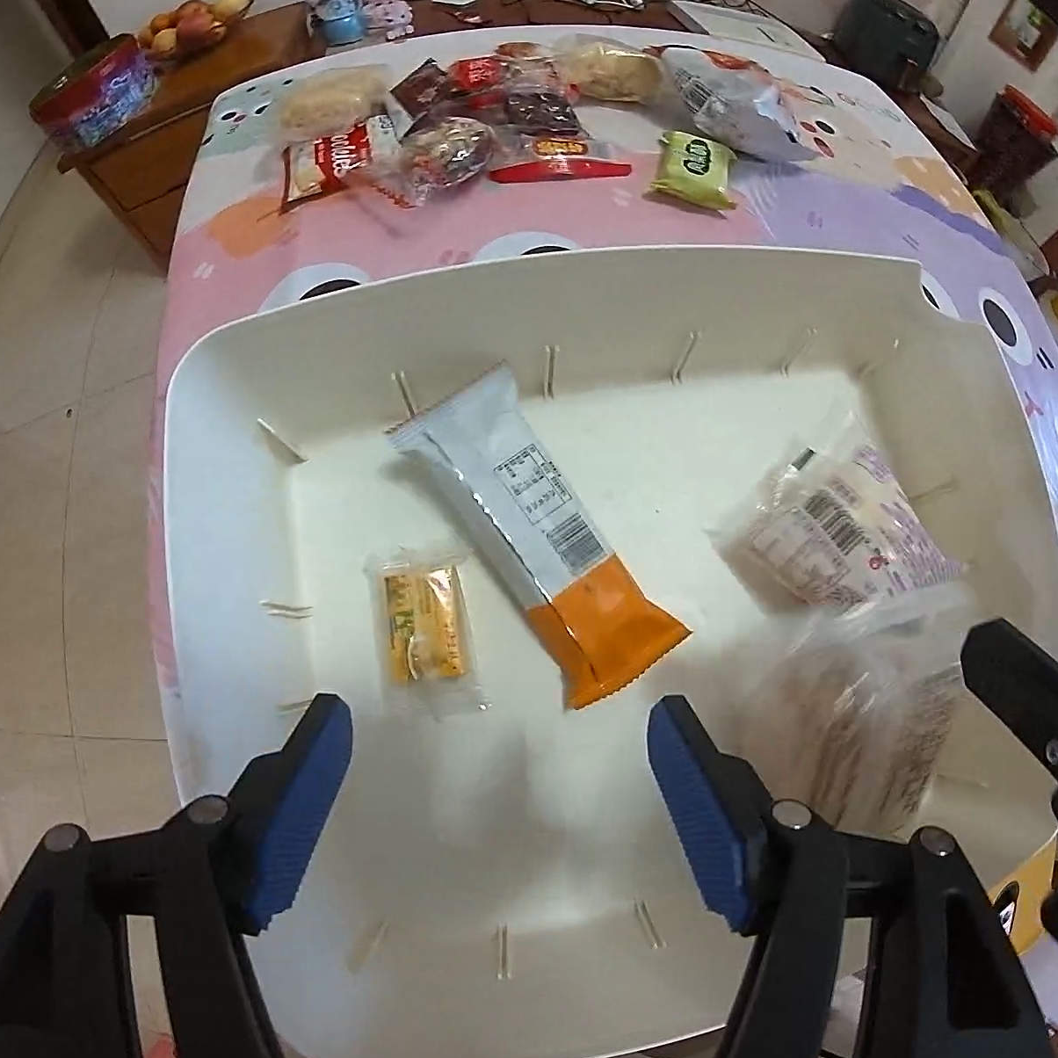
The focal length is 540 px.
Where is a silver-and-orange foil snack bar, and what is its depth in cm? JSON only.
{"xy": [541, 535], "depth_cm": 19.7}
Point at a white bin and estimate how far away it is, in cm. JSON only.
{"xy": [207, 465], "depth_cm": 16.0}
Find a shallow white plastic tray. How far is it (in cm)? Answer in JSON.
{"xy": [216, 394], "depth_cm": 16.1}
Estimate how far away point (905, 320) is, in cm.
17.2
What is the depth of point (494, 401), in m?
0.207
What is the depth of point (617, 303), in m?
0.170
